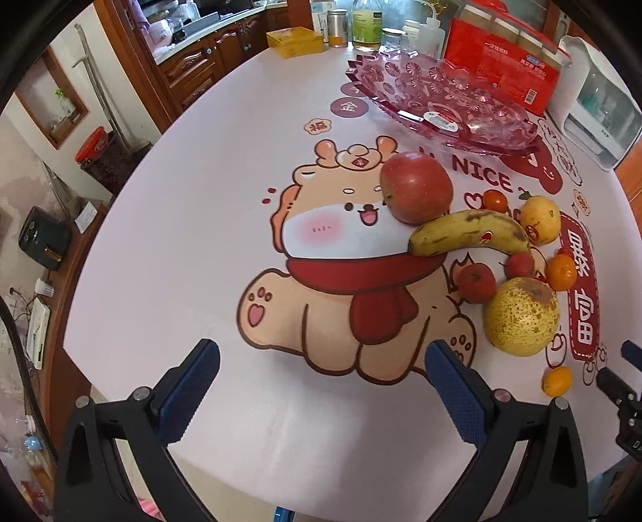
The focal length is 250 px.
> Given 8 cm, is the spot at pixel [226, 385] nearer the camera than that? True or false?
False.
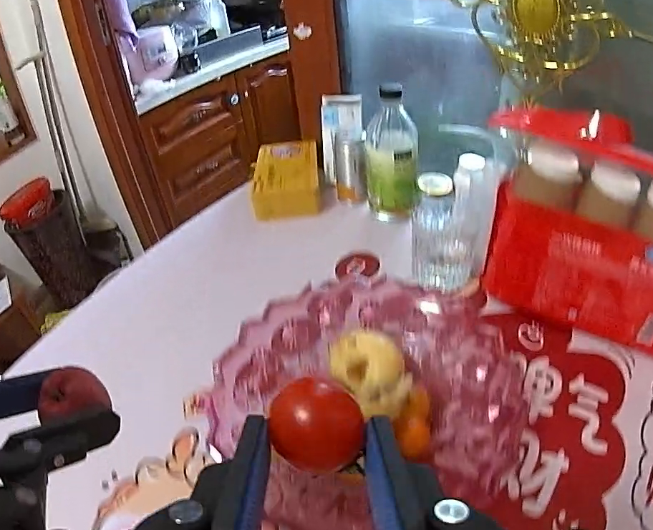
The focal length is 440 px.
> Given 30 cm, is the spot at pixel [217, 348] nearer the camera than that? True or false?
False.
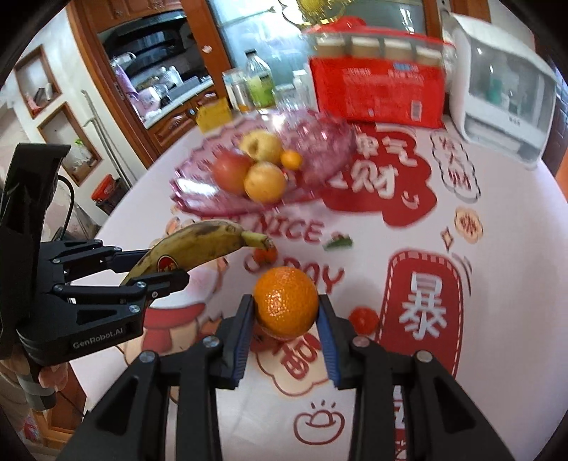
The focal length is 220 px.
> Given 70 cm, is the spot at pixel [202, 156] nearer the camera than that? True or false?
True.
